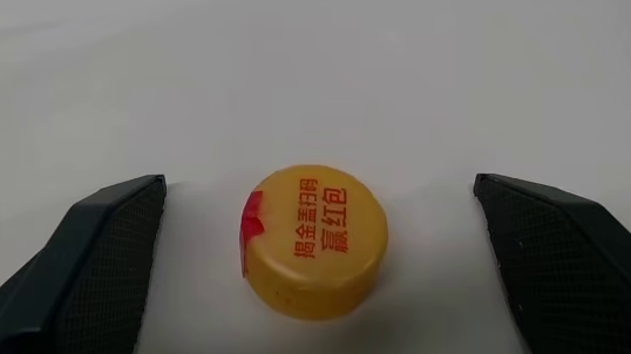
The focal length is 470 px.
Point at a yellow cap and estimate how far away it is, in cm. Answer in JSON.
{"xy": [314, 233], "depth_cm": 9.0}
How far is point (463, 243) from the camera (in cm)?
10.6
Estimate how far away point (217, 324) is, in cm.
9.6
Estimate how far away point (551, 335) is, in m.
0.075
